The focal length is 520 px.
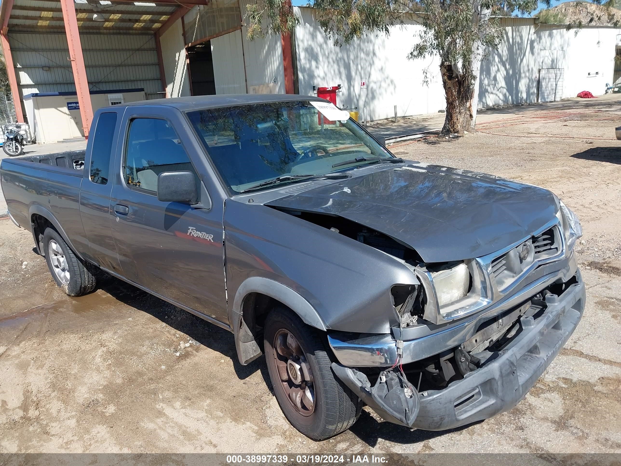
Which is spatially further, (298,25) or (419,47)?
(298,25)

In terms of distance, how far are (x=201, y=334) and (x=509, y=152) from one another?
10.4 meters

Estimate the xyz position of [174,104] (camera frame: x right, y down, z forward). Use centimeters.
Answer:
(-101, -95, 381)

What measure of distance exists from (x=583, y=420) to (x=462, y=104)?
14150 millimetres

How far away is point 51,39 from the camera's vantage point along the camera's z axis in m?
30.9

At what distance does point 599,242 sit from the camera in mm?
5863

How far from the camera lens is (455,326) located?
8.25ft

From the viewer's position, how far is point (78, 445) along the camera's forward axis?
10.5ft

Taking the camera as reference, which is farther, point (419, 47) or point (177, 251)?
point (419, 47)

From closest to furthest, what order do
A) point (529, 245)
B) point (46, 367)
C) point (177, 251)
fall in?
point (529, 245)
point (177, 251)
point (46, 367)

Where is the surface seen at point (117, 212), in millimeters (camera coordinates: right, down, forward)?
(-1510, -160, 4043)

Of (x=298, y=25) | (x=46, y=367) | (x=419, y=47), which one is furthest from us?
(x=298, y=25)

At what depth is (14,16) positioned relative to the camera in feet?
87.4

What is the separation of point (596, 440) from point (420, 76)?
2411cm

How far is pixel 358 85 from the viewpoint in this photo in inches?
894

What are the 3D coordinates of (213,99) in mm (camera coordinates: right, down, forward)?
(-751, -1035, 4004)

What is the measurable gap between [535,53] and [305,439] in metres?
31.7

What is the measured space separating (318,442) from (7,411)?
223cm

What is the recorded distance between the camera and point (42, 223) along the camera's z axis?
577 centimetres

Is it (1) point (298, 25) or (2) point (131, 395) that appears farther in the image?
(1) point (298, 25)

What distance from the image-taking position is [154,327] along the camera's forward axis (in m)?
4.77

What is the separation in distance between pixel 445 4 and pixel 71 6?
14.3 metres

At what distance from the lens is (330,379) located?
8.86 feet
